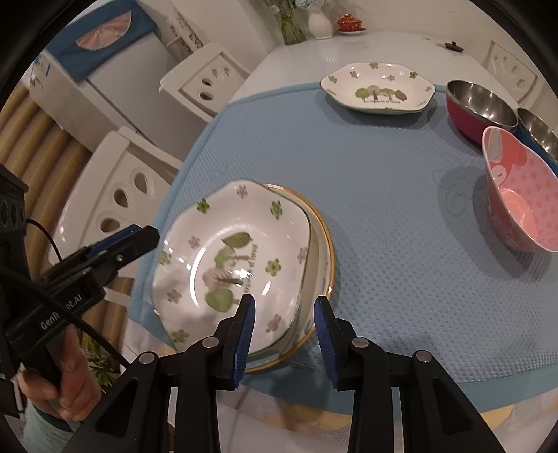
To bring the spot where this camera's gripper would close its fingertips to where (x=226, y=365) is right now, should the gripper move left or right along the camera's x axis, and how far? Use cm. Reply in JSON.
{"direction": "left", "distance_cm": 2.1}

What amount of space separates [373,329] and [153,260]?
313 millimetres

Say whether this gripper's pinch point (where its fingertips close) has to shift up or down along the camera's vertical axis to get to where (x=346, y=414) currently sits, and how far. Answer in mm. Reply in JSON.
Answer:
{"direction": "down", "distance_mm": 110}

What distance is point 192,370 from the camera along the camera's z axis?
0.061 metres

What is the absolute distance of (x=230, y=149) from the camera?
1.082ft

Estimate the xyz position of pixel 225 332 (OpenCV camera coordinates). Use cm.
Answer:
(-2.5, 3.8, 8.9)

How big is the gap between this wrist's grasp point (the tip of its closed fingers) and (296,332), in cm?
4.4

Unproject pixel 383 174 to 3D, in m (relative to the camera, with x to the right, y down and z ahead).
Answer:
(0.116, -0.082, 0.215)

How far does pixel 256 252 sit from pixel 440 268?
18.6 centimetres

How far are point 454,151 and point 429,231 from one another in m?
0.134

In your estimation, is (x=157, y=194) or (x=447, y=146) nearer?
(x=447, y=146)

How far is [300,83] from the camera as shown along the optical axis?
377 mm

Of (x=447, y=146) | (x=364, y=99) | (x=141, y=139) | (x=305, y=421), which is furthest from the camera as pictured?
(x=141, y=139)

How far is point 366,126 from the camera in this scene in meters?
0.251

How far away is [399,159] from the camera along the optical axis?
0.704 feet

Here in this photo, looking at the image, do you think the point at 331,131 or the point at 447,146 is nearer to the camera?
the point at 447,146

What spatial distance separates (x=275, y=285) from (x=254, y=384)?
0.102 m

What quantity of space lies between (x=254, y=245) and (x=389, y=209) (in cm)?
14.7

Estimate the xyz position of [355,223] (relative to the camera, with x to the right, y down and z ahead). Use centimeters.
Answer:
(7.4, -2.3, 20.7)

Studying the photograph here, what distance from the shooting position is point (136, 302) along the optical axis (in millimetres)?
274

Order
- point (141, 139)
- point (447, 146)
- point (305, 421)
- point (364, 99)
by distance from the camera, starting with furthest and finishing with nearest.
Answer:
point (141, 139), point (364, 99), point (447, 146), point (305, 421)

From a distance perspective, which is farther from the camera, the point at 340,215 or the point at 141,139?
the point at 141,139

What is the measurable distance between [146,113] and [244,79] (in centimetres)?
50.1

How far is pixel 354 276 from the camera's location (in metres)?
0.188

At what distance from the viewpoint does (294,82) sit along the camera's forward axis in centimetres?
38.7

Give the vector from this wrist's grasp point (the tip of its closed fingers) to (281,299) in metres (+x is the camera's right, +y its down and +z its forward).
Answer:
(0.000, 0.011, 0.059)

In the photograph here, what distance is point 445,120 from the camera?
0.682 feet
